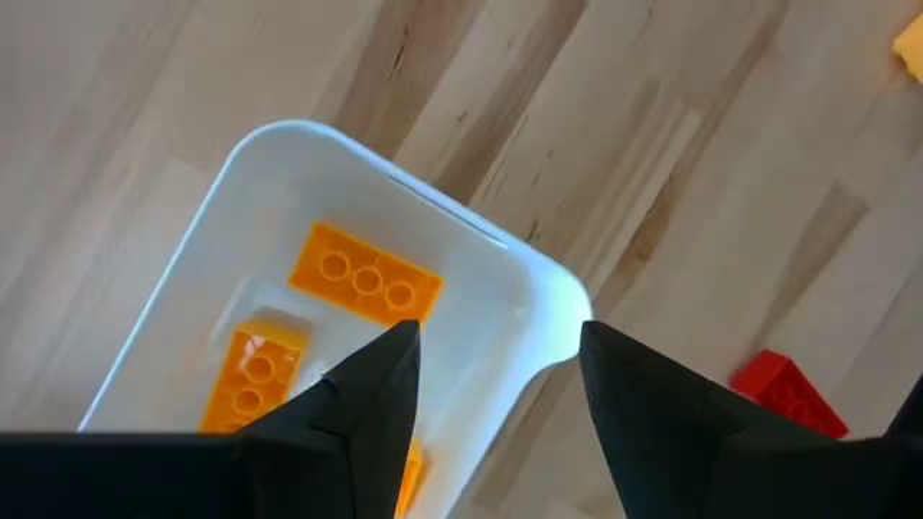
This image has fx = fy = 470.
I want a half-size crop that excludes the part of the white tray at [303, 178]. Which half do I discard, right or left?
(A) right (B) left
(B)

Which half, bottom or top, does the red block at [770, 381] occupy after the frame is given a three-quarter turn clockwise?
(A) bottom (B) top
(B)

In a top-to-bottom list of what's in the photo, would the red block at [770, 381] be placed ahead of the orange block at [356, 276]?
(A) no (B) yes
(A)

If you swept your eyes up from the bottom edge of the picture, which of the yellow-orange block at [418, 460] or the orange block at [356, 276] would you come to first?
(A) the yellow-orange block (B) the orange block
(A)

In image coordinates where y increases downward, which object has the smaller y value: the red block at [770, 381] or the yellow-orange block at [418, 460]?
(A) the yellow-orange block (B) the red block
(B)

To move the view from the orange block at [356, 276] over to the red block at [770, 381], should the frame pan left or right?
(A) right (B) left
(A)

